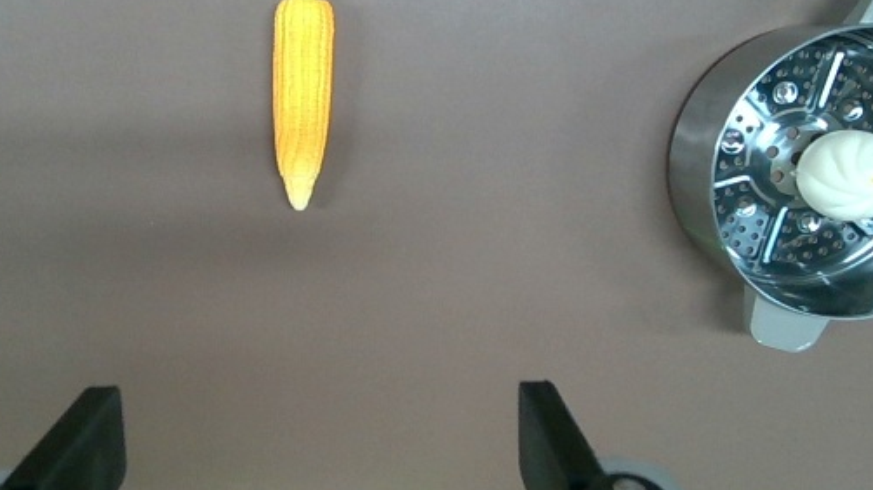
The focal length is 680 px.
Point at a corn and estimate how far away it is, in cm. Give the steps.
Position in the image: (303, 18)
Edges: (273, 86), (331, 86)
Apparent size = 331 − 273 = 58 px
Real size ≈ 4.6 cm
Distance from the camera = focal length × real size / apparent size = 680 × 4.6 / 58 = 53.9 cm
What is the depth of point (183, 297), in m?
0.623
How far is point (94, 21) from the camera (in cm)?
58.1
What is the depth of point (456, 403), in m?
0.635
